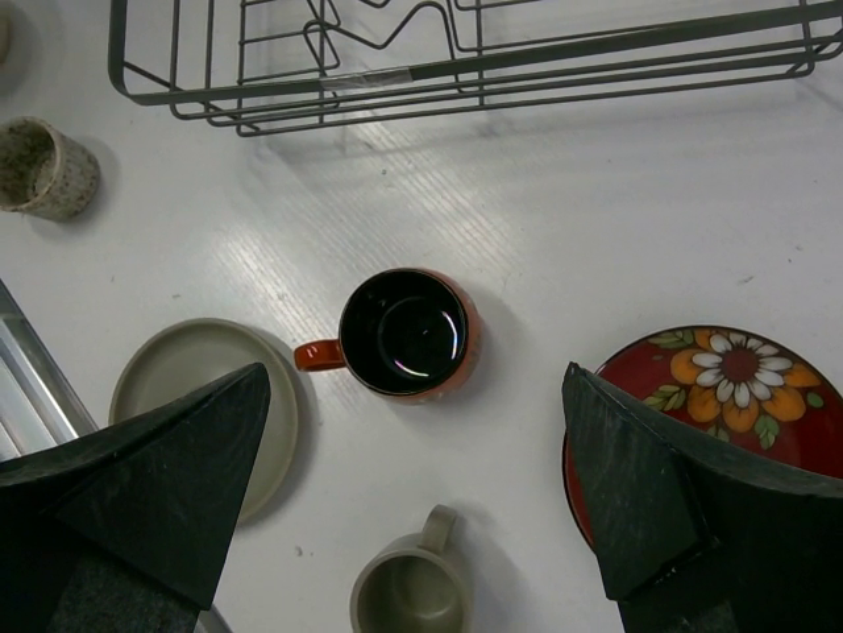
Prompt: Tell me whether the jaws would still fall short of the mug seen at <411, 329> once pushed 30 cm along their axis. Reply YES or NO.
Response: NO

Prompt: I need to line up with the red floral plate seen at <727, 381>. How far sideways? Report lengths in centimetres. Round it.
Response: 18 cm to the right

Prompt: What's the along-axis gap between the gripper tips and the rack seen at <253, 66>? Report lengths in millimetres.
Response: ~314 mm

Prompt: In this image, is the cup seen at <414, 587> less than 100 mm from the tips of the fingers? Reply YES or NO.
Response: NO

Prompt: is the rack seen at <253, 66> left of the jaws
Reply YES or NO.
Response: YES

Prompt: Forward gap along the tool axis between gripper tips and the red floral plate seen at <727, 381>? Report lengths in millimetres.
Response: ~82 mm

